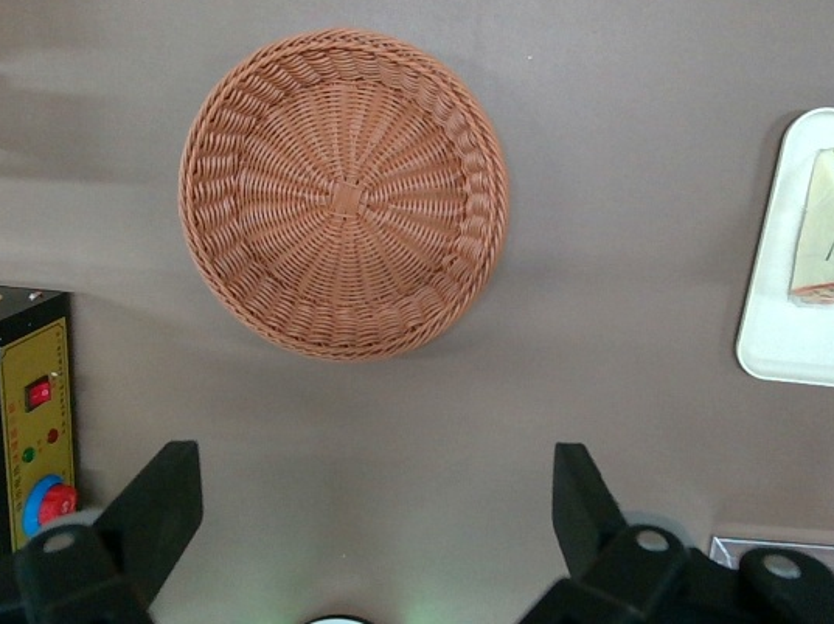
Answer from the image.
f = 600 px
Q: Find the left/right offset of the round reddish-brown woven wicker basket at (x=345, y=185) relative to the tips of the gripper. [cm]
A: 6.2 cm to the left
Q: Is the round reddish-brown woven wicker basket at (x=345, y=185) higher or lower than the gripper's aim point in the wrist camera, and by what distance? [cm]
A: 5.4 cm up
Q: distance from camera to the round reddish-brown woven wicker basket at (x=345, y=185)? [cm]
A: 56.6 cm
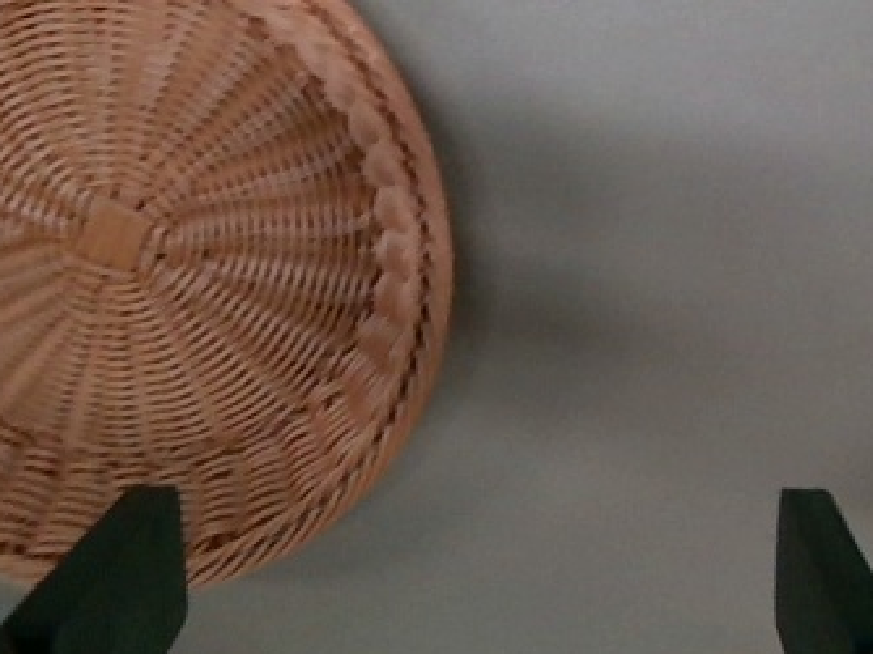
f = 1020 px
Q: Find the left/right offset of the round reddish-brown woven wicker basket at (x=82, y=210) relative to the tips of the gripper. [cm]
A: 19.3 cm to the left
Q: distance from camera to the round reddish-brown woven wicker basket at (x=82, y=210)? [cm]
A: 43.3 cm
